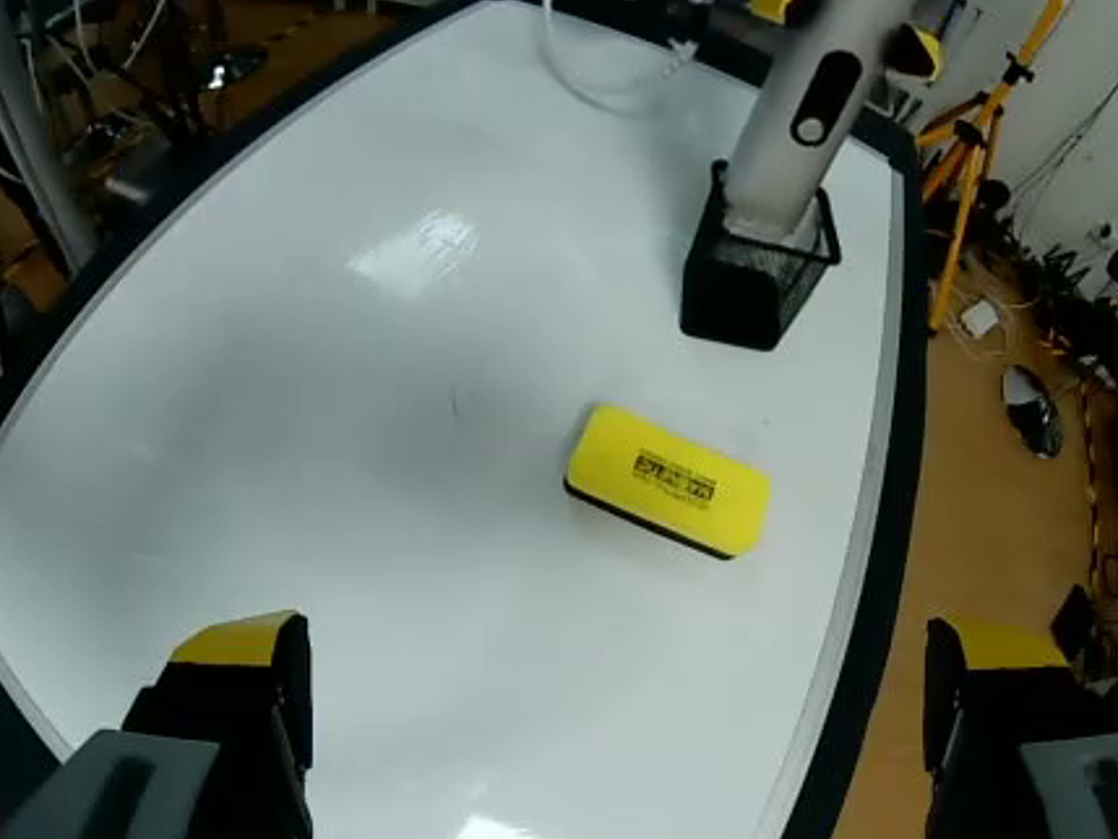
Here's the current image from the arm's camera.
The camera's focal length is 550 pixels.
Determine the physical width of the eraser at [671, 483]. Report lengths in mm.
about 54 mm
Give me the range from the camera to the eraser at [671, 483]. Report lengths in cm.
about 29.1 cm
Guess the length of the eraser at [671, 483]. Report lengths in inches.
about 4.5 in
